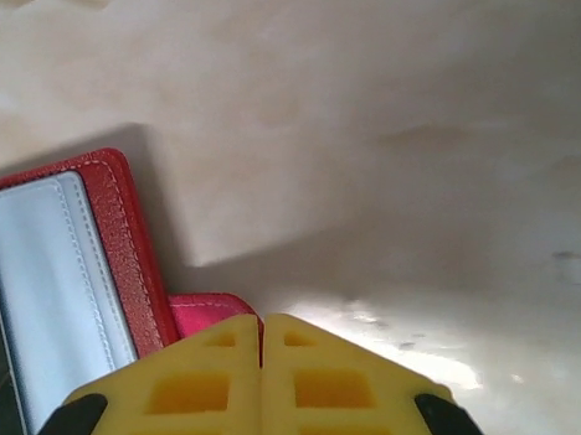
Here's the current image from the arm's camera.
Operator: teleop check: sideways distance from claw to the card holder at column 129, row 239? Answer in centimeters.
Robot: Laterally, the card holder at column 129, row 239 lies away from the gripper tips by 3.4 cm to the left.
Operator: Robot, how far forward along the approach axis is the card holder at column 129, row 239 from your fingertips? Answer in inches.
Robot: For the fingertips to be even with the card holder at column 129, row 239, the arm must advance 1.4 in.
